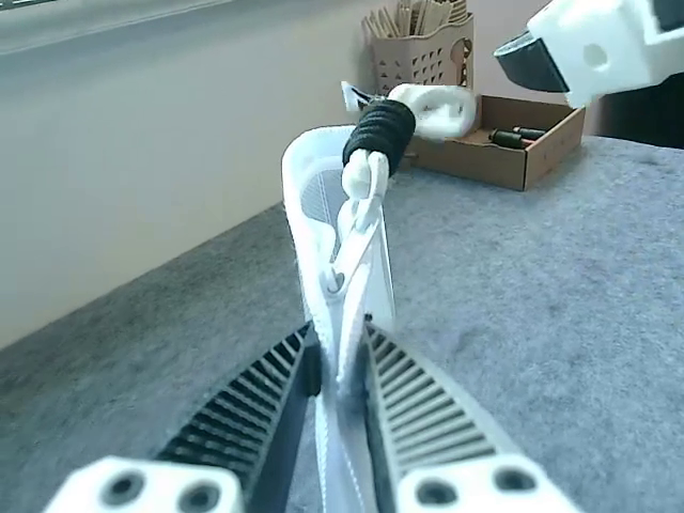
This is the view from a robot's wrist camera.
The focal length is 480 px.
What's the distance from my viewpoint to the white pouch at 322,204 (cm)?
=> around 18.7 cm
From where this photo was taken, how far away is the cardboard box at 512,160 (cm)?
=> around 61.3 cm
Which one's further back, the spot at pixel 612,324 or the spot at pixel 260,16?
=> the spot at pixel 260,16
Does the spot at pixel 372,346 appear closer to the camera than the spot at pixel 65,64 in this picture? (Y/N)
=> Y
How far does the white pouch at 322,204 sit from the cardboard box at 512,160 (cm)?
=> around 49.2 cm
